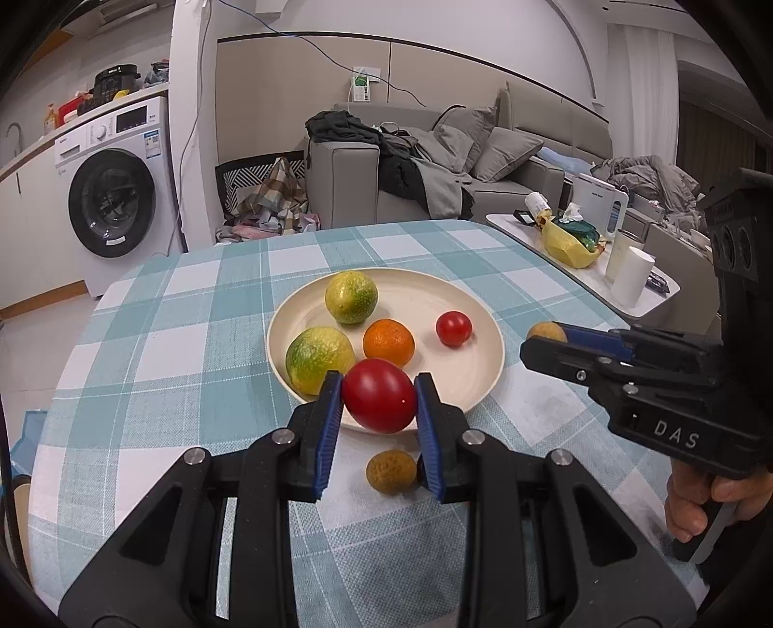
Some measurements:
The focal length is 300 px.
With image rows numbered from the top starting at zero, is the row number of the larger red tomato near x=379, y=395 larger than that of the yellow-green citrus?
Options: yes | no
yes
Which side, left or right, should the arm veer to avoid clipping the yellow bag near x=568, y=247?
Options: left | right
left
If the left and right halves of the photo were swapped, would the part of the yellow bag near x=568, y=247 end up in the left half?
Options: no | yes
yes
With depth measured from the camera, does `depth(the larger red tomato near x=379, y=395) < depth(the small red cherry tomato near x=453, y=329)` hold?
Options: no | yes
yes
